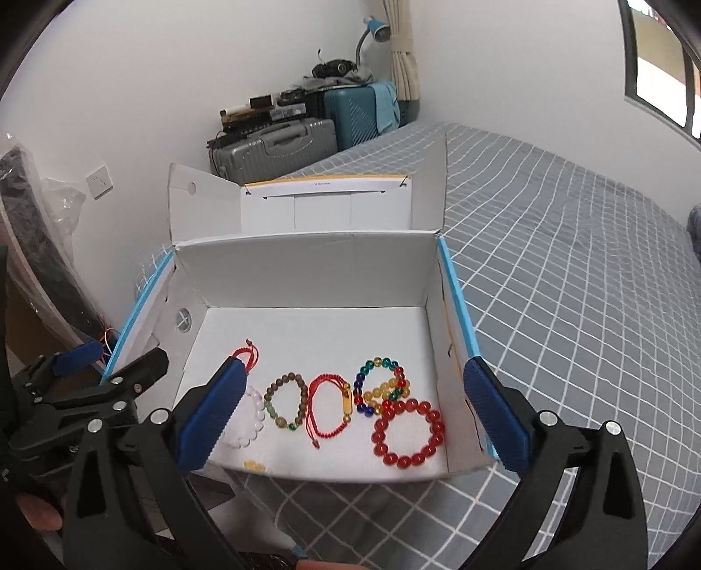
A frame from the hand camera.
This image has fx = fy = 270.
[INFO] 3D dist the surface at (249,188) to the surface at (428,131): 34 inches
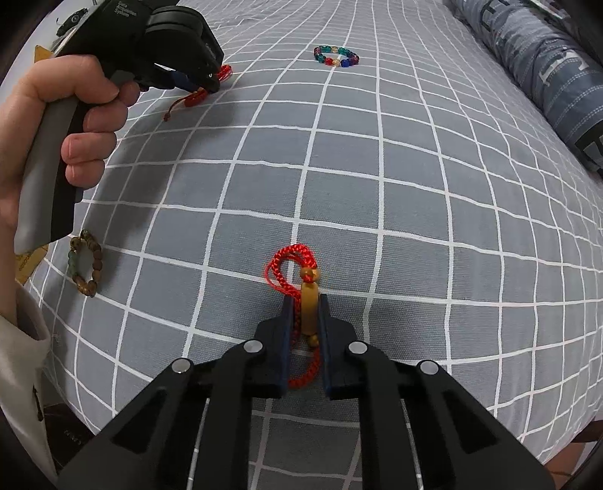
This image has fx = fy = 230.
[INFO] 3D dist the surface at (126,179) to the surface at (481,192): 11 inches
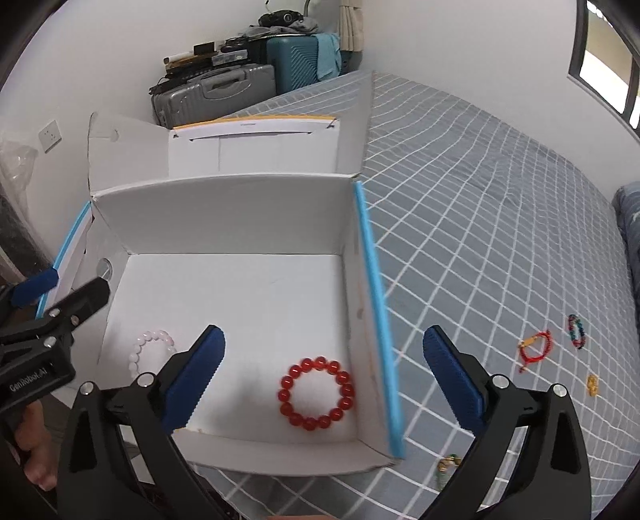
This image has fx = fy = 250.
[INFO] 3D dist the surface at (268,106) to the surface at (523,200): 31 inches
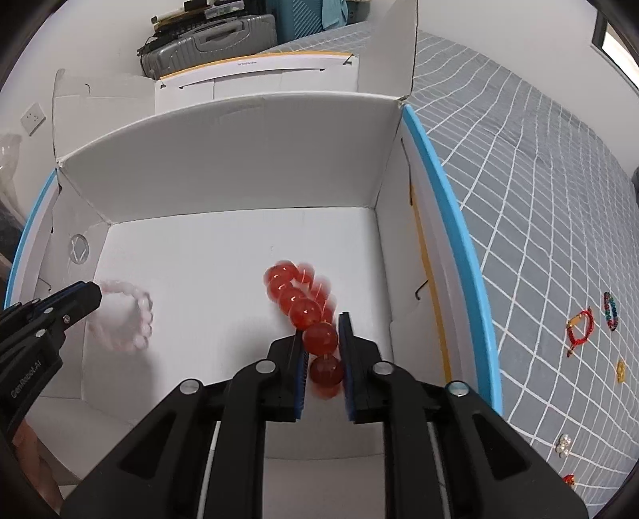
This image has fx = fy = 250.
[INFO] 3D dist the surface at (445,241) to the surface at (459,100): 22 inches
